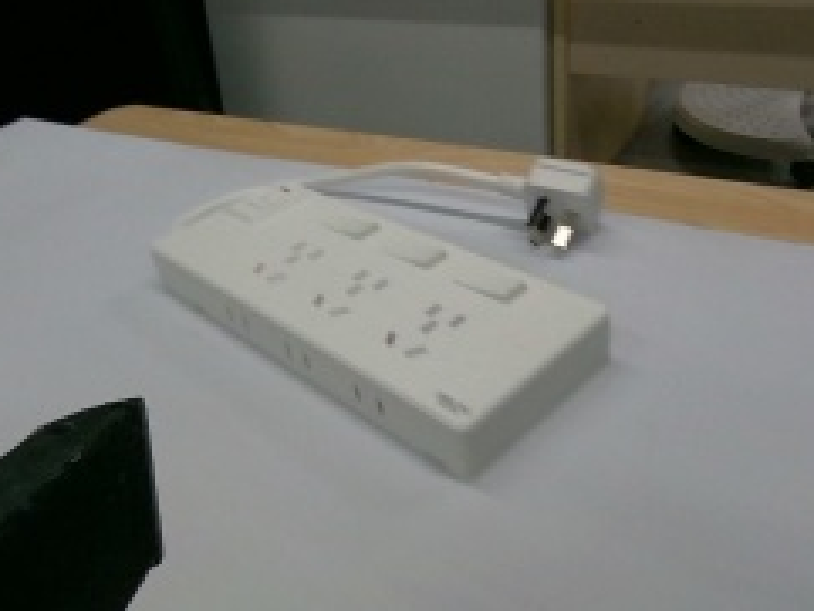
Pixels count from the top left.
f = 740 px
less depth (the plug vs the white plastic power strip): white plastic power strip
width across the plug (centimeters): 3
